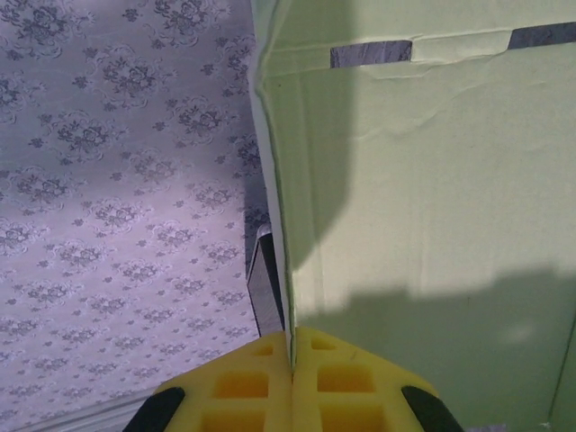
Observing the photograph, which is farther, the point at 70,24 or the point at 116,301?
the point at 116,301

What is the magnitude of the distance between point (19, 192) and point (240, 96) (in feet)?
0.927

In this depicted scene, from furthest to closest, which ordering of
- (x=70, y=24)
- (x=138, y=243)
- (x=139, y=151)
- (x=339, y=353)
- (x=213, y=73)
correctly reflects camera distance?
(x=138, y=243), (x=139, y=151), (x=213, y=73), (x=70, y=24), (x=339, y=353)

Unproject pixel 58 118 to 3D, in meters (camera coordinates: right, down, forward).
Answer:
(-0.246, -0.105, 0.371)

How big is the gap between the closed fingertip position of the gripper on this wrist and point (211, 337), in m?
0.670

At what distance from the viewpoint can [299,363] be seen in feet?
0.240

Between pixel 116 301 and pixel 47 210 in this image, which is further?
pixel 116 301

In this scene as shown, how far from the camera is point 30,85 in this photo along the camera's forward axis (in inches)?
13.56

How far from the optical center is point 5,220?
42.3 centimetres

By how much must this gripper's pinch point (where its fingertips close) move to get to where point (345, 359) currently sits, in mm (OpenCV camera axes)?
(11, -5, -19)

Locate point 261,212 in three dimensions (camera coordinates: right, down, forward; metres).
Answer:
(-0.043, -0.005, 0.543)

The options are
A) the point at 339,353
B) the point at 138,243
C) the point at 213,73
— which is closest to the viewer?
the point at 339,353

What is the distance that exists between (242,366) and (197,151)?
40.2 centimetres

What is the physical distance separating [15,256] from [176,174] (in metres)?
0.240

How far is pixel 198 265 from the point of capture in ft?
1.879

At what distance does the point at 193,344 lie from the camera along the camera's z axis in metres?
0.707

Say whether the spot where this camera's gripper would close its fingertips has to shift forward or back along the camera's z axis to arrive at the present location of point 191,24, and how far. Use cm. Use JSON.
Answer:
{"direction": "forward", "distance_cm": 26.1}

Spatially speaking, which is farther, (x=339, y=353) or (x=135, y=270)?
(x=135, y=270)

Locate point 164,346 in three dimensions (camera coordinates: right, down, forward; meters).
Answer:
(-0.243, 0.252, 0.680)

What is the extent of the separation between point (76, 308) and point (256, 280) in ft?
1.024

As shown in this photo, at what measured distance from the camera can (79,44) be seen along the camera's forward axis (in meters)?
0.336

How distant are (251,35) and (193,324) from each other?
0.512m

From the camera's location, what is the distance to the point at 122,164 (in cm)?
42.5

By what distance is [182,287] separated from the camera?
59.4 cm

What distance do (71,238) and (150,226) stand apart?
101 mm

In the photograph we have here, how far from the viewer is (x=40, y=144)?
382 millimetres

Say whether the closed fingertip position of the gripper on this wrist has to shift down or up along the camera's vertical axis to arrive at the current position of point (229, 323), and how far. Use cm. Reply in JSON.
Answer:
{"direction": "down", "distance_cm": 17.8}
